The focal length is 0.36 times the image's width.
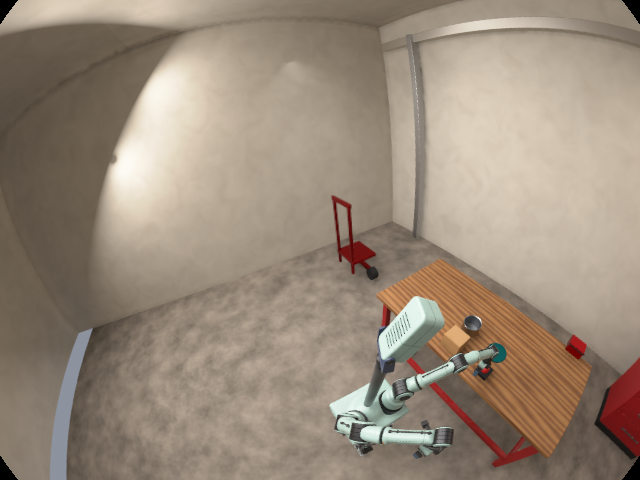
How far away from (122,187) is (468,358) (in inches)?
159.05

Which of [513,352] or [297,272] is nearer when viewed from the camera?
[513,352]

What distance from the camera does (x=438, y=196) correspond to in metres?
3.47

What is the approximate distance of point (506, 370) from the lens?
42.04 inches

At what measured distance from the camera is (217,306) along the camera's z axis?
3212 mm

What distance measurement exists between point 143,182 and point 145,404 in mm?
2898

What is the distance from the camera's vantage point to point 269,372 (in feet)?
7.27

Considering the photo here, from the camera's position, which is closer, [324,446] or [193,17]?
[324,446]

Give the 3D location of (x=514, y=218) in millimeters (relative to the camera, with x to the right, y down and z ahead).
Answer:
(2541, -281, 2286)

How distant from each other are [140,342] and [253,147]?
11.263ft

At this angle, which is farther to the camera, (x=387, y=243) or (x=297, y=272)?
(x=387, y=243)

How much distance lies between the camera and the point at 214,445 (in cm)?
144.1

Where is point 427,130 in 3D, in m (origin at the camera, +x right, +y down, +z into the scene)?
(1.712, -1.744, 3.150)

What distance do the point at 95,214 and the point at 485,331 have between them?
480.3 centimetres

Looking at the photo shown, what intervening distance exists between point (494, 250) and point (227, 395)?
12.830ft

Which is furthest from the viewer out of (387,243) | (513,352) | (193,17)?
(387,243)

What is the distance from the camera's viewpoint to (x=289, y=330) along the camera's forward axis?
8.939 ft

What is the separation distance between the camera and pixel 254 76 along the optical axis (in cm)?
259.2

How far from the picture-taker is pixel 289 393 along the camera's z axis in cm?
198.0

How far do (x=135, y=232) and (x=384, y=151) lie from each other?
4455 mm

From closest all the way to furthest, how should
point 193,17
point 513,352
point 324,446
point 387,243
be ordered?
point 513,352 < point 324,446 < point 193,17 < point 387,243

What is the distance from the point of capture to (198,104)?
2445mm

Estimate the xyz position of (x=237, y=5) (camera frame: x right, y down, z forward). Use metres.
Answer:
(-0.993, -2.823, 1.642)
